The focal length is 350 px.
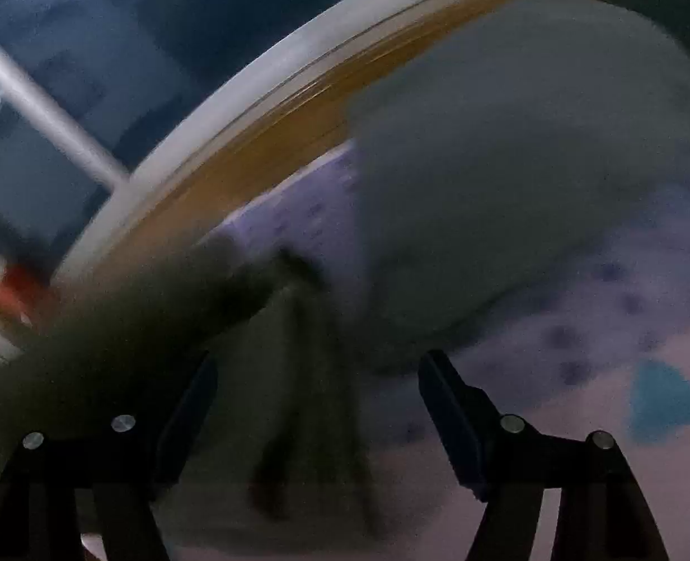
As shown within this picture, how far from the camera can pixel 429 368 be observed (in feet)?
0.361

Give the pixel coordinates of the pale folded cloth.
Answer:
[504, 168]

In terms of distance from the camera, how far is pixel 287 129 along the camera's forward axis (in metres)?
0.339

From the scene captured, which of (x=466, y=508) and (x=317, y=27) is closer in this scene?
(x=466, y=508)

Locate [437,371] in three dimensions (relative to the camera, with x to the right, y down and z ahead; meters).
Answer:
(0.030, 0.029, 0.105)

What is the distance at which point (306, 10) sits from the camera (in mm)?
309

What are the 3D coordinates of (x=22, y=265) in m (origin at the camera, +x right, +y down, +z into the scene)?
(-0.881, -0.029, 0.638)

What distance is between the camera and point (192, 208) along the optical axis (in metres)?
0.421

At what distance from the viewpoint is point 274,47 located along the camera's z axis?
344 millimetres

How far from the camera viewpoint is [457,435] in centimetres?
8.5

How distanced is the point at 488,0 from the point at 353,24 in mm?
164

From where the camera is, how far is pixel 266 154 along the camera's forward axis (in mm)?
363

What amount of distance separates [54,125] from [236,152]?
13.51 inches

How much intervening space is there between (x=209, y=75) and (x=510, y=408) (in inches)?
18.12

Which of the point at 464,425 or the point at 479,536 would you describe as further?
the point at 464,425

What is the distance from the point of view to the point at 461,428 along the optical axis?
0.083 m

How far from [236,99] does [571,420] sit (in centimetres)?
47.0

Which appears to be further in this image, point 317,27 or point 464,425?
point 317,27
